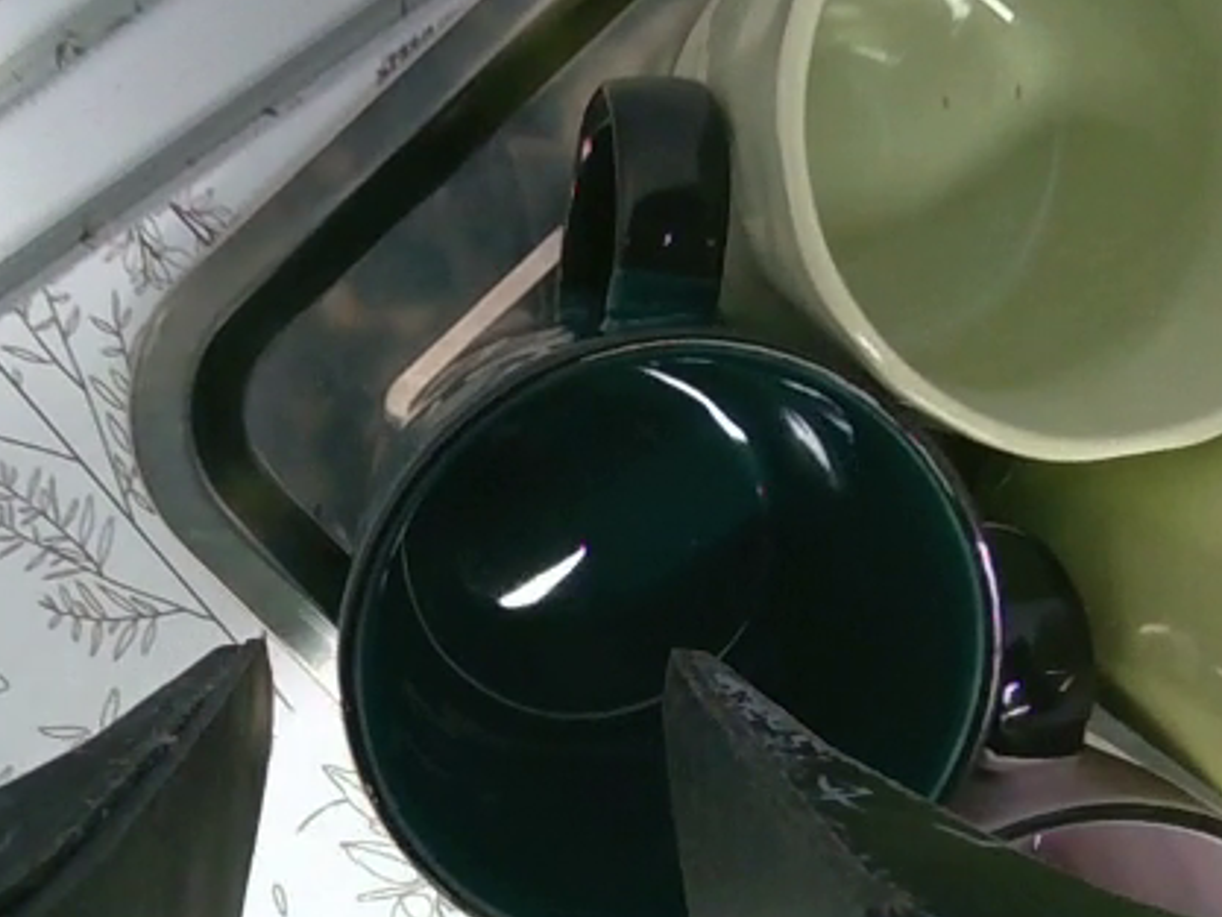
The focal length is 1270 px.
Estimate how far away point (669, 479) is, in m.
0.19
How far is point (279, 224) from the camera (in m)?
0.22
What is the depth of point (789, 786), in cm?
9.9
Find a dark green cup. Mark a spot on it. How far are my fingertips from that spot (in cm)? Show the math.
Where the fingertips would meet: pixel (462, 676), depth ≈ 14.9 cm
Dark green cup: pixel (669, 496), depth ≈ 18.9 cm
Ahead = object depth - fingertip depth = 18.9 - 14.9 = 4.0 cm
Right of the fingertips ≈ 3.0 cm
Down from the fingertips ≈ -2.2 cm
Total distance = √(ahead² + right² + down²) = √(4.0² + 3.0² + (-2.2)²) = 5.5 cm
